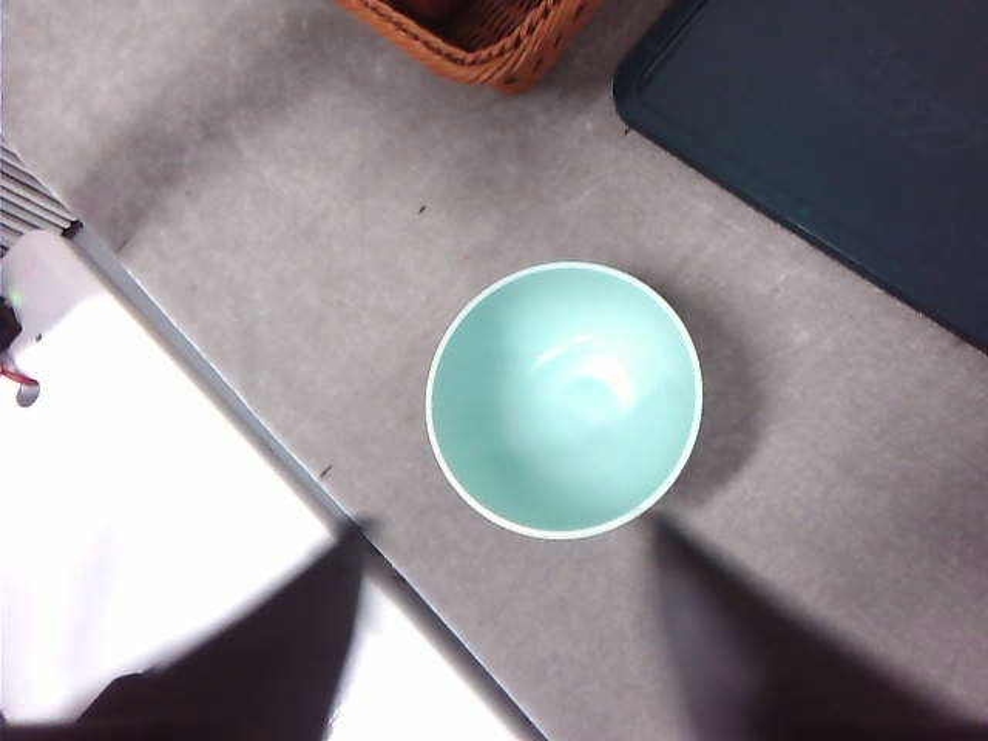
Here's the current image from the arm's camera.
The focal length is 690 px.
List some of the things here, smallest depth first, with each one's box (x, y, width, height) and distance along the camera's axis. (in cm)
1. brown wicker basket: [338, 0, 264, 93], 33.5 cm
2. dark green tray: [614, 0, 374, 349], 33.8 cm
3. mint green bowl: [426, 262, 276, 277], 34.5 cm

